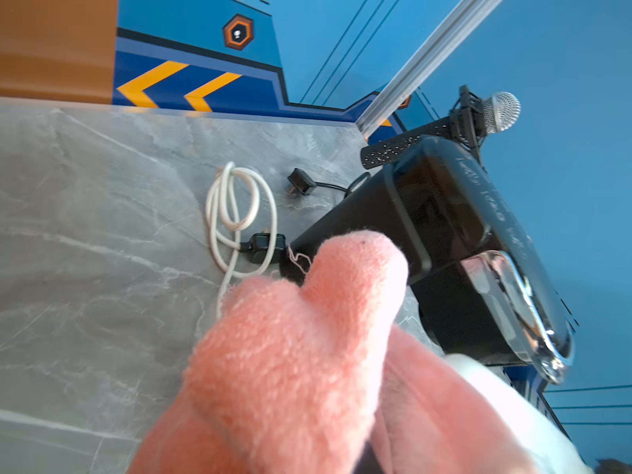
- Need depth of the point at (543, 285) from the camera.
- The range from the camera to the point at (543, 285) is 21.0 centimetres.
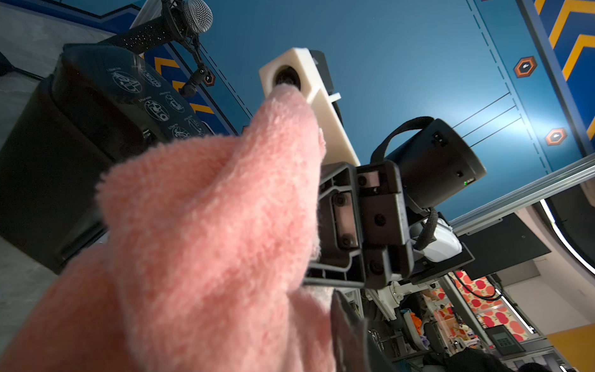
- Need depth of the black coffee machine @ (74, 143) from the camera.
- The range from the camera to the black coffee machine @ (74, 143) is 18.5 centimetres.
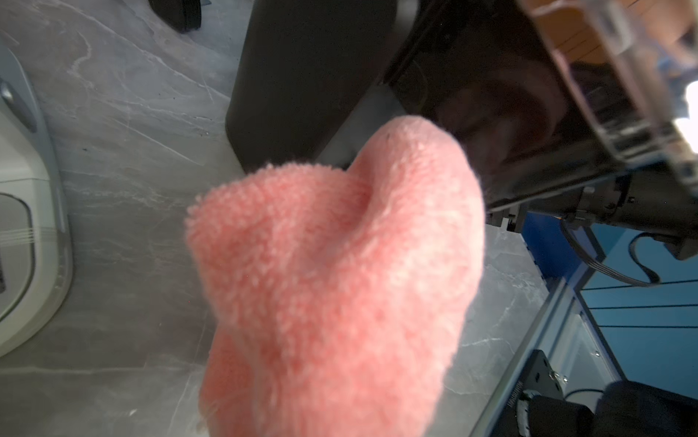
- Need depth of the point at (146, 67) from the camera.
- The range from the camera to the point at (146, 67) is 21.3 centimetres.
